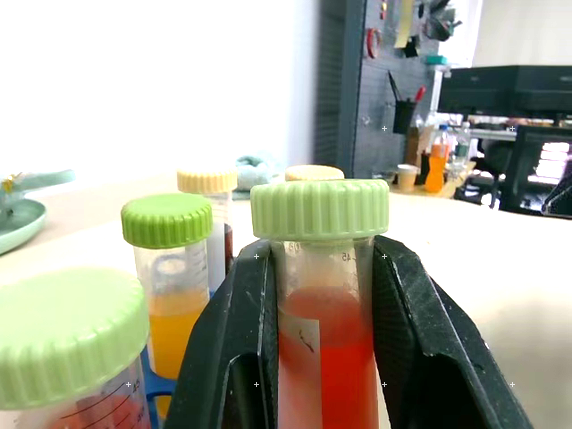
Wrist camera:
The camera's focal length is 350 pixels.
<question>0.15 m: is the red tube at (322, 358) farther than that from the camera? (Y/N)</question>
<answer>N</answer>
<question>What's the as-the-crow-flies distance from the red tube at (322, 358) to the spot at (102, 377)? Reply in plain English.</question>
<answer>Roughly 0.047 m in a straight line.</answer>
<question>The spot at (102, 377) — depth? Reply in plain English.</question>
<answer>It's about 0.070 m away.</answer>
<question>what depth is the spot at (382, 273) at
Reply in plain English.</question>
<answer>Estimated at 0.077 m.</answer>
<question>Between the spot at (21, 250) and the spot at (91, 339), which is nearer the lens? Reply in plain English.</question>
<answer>That would be the spot at (91, 339).</answer>
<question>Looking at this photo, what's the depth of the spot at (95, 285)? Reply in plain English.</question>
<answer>Depth: 0.087 m.</answer>
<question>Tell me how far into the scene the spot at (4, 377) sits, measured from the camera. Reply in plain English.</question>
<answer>The camera is 0.066 m from the spot at (4, 377).</answer>
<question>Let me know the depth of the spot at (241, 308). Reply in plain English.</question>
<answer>Roughly 0.066 m.</answer>
